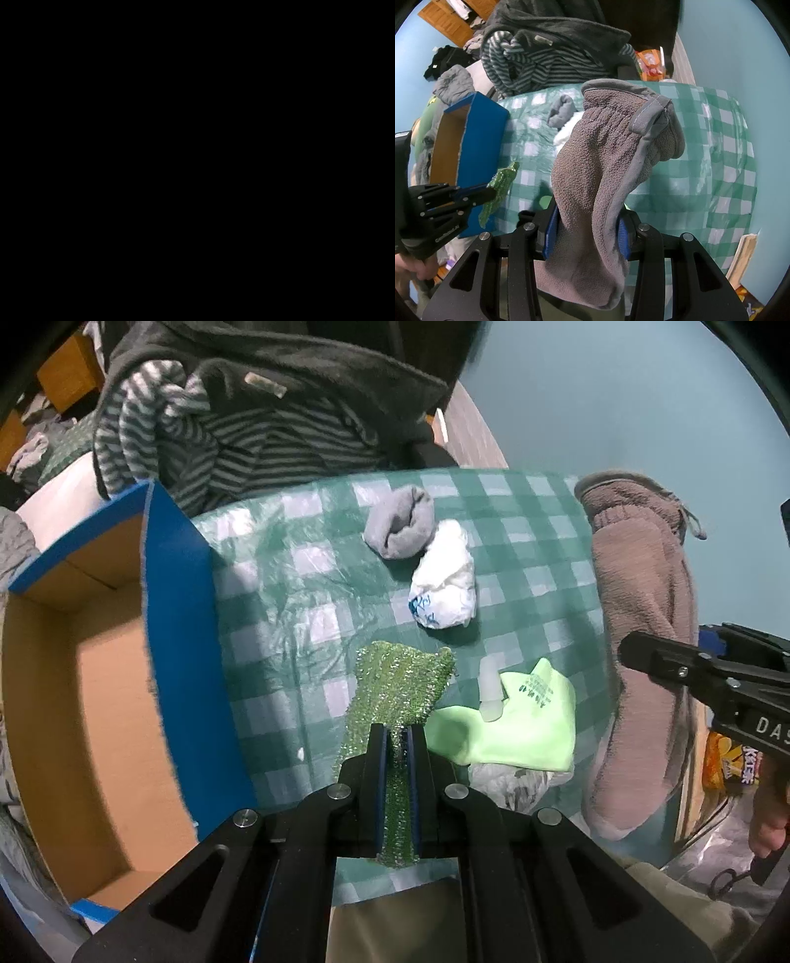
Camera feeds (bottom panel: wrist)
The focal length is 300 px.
(1) Compare the open blue cardboard box at [173, 626] with the mitten at [637, 626]: which one is closer to the camera?
a. the open blue cardboard box
b. the mitten
Solution: b. the mitten
(2) Can you tell me whether the green checked tablecloth at [306, 597] or the sparkly green cloth at [400, 686] is closer to the camera?
a. the green checked tablecloth
b. the sparkly green cloth
Solution: b. the sparkly green cloth
(3) Tell me the distance from the viewpoint to the lime green cloth at [524, 721].
a. 0.355 m
b. 0.164 m
c. 0.241 m
Solution: c. 0.241 m
(4) What's the depth to the white crumpled bag at [445, 582]?
a. 0.448 m
b. 1.941 m
c. 0.215 m
d. 0.933 m
Solution: c. 0.215 m
(5) Estimate the real-world distance between the sparkly green cloth at [400, 686] and the rolled grey sock at [403, 522].
a. 0.098 m
b. 0.048 m
c. 0.140 m
d. 0.068 m
Solution: c. 0.140 m
(6) Does pixel [346, 797] appear closer to the camera than the rolled grey sock at [403, 522] in this picture?
a. Yes
b. No
Solution: a. Yes
(7) Under 0.1 m from the camera, the small white tube at [491, 691]?
a. Yes
b. No
Solution: b. No
(8) Estimate the camera's range to pixel [524, 610].
a. 0.129 m
b. 0.270 m
Solution: b. 0.270 m
